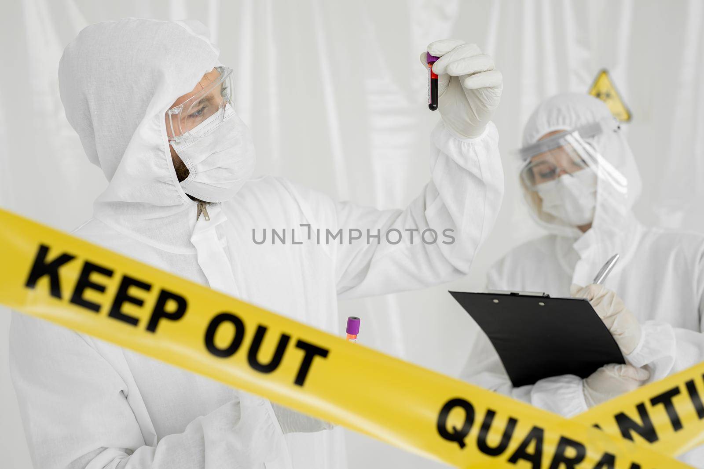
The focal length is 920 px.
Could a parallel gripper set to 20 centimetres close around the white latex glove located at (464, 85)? yes
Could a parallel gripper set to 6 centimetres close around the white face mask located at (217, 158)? no
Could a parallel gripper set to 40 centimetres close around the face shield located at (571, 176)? yes
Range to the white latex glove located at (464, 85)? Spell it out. one hundred twenty-six centimetres
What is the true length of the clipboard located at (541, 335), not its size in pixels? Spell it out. thirty-one centimetres
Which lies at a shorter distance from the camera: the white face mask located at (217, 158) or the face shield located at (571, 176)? the white face mask
